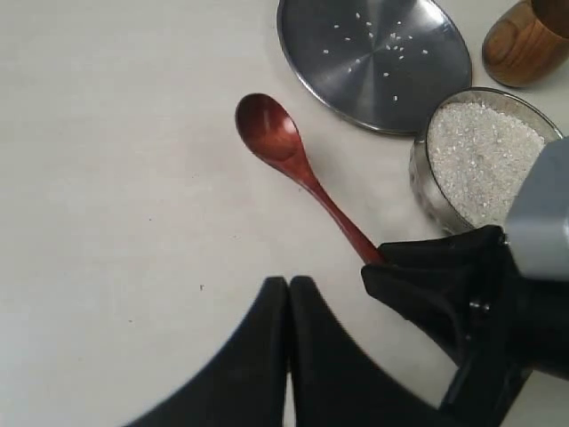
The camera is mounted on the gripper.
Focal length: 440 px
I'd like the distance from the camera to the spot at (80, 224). Maybe 30.1 centimetres.
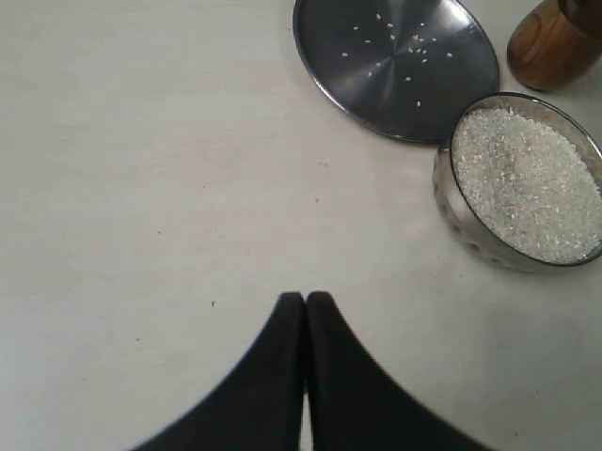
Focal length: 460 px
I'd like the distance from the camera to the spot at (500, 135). Maybe 36.0 centimetres.
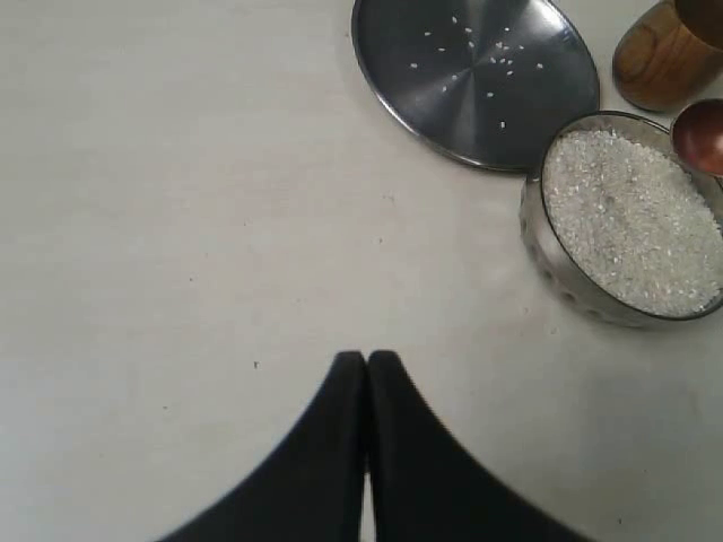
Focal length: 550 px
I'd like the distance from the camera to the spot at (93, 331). Maybe 29.1 centimetres.
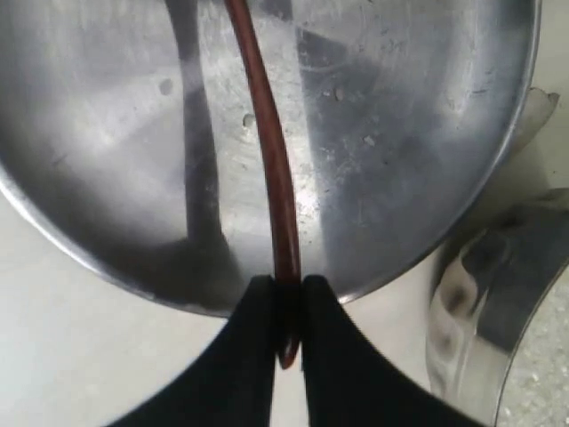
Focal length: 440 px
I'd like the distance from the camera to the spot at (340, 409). Maybe 6.2 centimetres.
